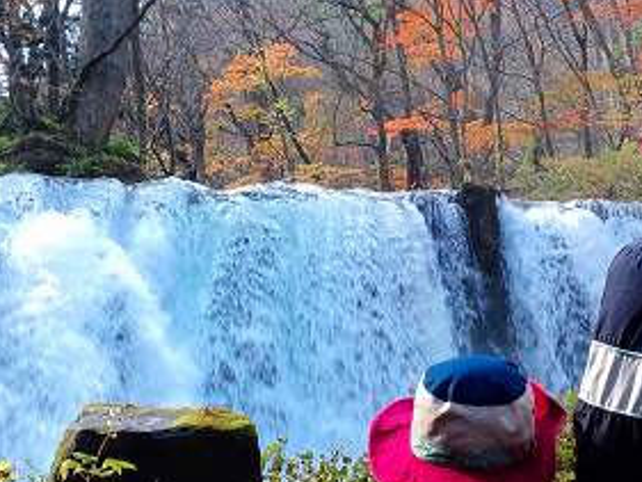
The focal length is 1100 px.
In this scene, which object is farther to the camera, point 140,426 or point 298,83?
point 298,83

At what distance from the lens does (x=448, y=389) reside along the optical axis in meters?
2.01

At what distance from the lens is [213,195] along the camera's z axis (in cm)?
1360

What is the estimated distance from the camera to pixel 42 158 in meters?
15.3

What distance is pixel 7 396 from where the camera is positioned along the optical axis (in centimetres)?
1130

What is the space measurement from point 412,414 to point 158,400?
972 centimetres

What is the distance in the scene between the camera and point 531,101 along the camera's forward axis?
27217 mm

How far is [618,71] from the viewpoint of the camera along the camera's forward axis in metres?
23.4

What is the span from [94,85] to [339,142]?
10.2 meters

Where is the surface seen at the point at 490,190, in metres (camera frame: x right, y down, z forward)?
(2.33, -0.69, 15.03)

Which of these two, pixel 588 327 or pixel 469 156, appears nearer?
pixel 588 327

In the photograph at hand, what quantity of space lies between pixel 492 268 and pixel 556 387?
1845mm

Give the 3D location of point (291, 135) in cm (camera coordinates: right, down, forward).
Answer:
(-64, -231, 2455)

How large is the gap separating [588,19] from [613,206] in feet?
28.4

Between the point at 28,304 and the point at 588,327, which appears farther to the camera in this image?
the point at 588,327

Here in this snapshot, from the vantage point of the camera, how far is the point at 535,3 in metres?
25.0

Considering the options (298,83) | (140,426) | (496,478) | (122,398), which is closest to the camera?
(496,478)

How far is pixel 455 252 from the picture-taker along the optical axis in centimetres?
1452

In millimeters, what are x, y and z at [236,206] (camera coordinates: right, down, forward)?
(-1014, -407, 13427)

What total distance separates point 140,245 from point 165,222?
457mm

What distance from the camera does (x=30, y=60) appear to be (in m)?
16.9

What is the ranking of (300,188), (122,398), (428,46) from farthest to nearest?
(428,46) > (300,188) > (122,398)

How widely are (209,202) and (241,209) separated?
39cm
